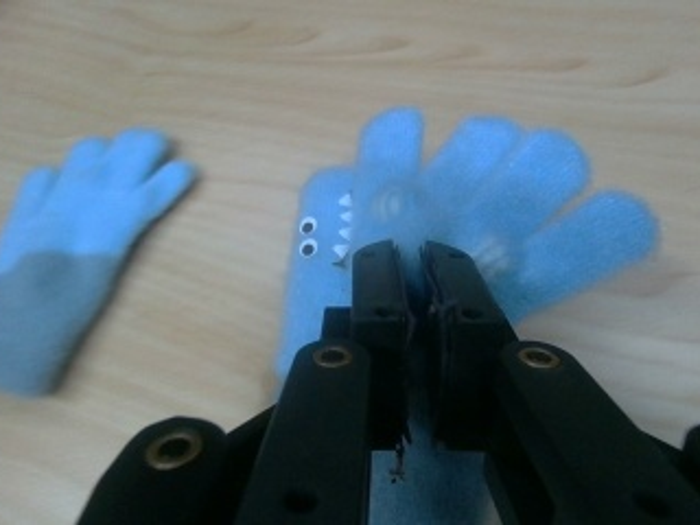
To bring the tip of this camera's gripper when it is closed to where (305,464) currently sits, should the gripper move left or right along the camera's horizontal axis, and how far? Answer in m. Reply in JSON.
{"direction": "left", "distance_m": 0.016}

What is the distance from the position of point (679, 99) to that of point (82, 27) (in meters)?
0.328

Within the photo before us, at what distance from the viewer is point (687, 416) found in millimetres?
146

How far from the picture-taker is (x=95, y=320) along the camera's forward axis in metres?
0.202

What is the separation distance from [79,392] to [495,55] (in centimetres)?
23.3

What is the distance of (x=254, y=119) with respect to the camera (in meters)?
0.234

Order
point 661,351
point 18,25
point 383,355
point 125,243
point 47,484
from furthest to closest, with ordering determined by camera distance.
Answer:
point 18,25, point 125,243, point 47,484, point 661,351, point 383,355

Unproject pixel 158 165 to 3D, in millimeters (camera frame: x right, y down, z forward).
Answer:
(-91, -47, 229)

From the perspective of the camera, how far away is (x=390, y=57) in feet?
0.771

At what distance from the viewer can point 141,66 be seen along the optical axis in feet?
0.879

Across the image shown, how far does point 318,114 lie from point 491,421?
0.602 feet

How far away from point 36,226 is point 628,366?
0.245 meters

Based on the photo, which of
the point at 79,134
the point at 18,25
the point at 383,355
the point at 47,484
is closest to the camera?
the point at 383,355

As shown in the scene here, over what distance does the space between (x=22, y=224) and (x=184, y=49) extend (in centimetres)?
12.7

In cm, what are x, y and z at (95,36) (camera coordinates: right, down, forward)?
(-15.3, -13.7, 28.7)

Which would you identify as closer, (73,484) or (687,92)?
(73,484)

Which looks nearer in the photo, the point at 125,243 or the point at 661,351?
the point at 661,351

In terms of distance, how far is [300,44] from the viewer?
0.824 ft

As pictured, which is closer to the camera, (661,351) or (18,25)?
(661,351)

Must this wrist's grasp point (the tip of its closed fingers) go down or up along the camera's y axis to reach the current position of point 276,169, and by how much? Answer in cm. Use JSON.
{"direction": "up", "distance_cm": 4.9}

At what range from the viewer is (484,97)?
21.4cm

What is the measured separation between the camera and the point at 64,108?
26.4 centimetres

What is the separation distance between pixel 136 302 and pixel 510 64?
0.652 ft

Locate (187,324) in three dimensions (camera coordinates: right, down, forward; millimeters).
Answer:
(-66, 25, 193)

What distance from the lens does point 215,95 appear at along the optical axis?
24.7 cm

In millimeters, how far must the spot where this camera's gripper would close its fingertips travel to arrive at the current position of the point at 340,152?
119

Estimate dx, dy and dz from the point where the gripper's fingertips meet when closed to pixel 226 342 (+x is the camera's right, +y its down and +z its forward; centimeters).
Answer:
(-5.9, 2.5, 7.5)
